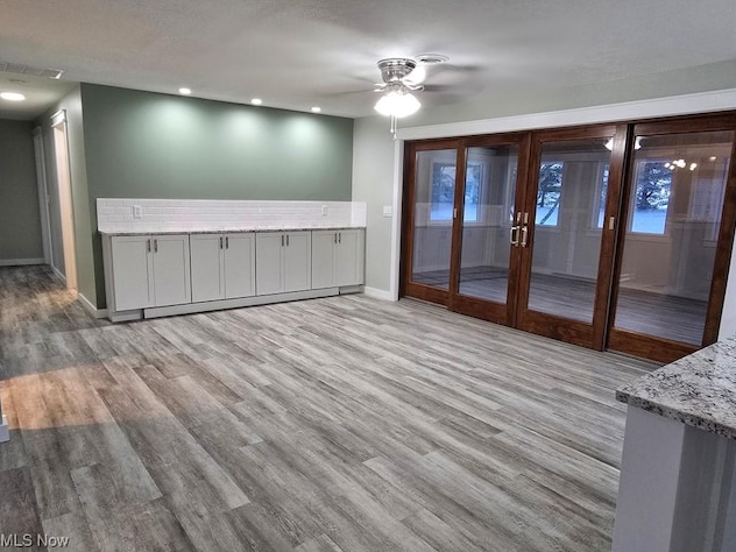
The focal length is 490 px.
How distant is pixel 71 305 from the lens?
18.8 ft

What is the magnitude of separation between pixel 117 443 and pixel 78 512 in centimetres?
61

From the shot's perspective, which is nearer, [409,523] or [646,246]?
[409,523]

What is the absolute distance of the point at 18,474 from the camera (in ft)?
7.80

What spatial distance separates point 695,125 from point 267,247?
4.41m

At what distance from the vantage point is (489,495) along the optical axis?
232 cm

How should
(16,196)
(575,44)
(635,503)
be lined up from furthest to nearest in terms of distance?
(16,196) → (575,44) → (635,503)

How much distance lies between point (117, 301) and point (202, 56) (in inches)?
103

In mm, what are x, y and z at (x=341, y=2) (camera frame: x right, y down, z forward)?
(-141, -1467, 2621)

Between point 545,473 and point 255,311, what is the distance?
13.0 ft

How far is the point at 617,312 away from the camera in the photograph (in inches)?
174

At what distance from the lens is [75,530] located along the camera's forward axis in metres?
2.01

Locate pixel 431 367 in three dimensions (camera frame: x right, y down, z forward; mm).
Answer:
(522, 752, 4005)

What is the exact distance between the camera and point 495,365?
13.4 feet

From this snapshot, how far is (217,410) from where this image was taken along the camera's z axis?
3.14m

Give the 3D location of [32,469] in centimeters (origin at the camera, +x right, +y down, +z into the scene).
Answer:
(-167, 96, 242)

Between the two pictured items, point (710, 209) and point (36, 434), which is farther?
point (710, 209)

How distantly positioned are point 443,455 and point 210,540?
49.6 inches

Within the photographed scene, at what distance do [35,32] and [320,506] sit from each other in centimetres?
353

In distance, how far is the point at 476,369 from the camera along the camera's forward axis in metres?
3.97

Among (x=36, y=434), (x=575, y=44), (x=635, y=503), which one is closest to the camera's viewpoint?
(x=635, y=503)

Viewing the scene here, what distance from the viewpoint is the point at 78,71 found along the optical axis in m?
4.41
